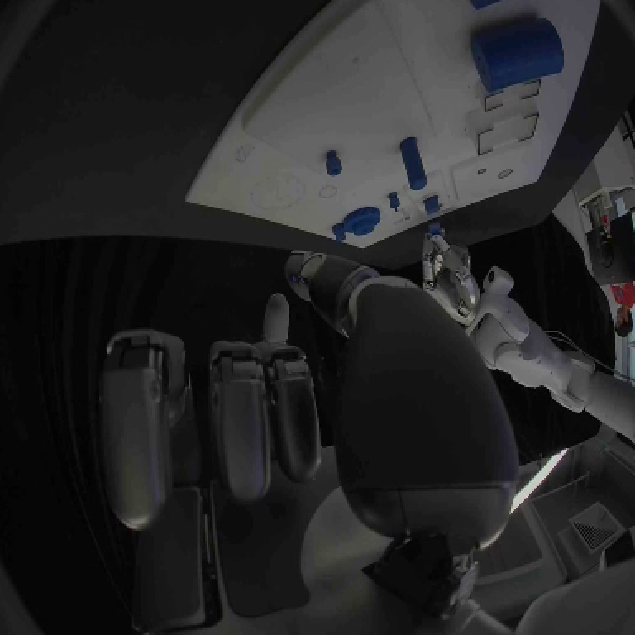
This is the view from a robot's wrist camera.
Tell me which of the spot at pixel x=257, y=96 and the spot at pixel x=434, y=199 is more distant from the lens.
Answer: spot at pixel x=434, y=199
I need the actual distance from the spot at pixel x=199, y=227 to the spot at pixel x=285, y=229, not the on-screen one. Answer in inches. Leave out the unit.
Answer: 5.1
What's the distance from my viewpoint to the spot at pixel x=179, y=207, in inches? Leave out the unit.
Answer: 8.3
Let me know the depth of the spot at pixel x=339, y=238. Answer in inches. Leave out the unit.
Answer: 14.3
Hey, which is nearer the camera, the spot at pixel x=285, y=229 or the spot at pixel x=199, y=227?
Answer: spot at pixel x=199, y=227
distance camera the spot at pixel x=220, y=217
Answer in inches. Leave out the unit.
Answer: 10.1
